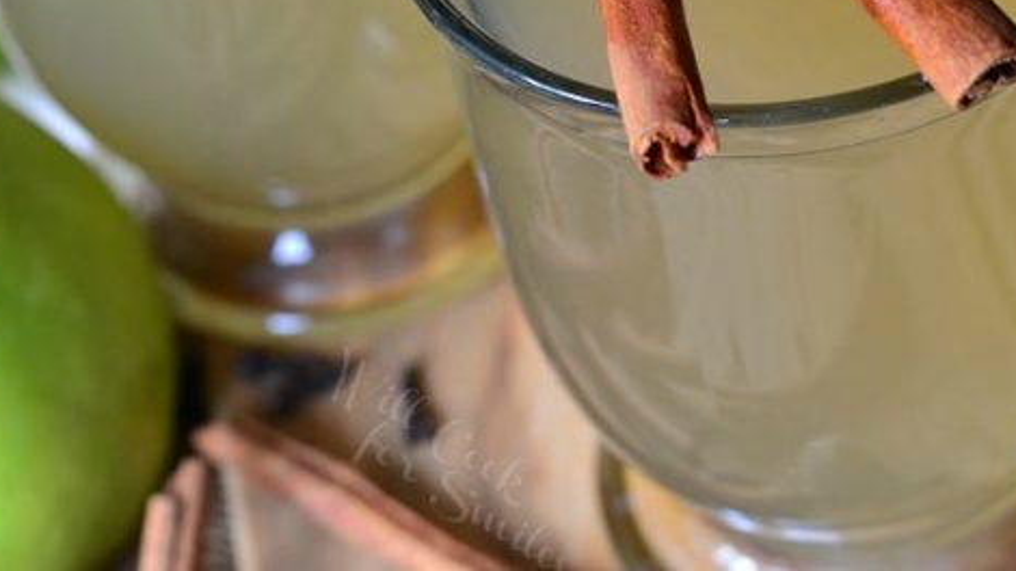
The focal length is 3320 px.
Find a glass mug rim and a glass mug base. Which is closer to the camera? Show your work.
Glass mug rim: pixel (839, 100), depth ≈ 34.0 cm
Glass mug base: pixel (321, 264), depth ≈ 49.6 cm
Comparison: 34.0 < 49.6
Closer to the camera: glass mug rim
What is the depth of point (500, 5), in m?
0.382
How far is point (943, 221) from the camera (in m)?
0.359
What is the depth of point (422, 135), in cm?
47.1
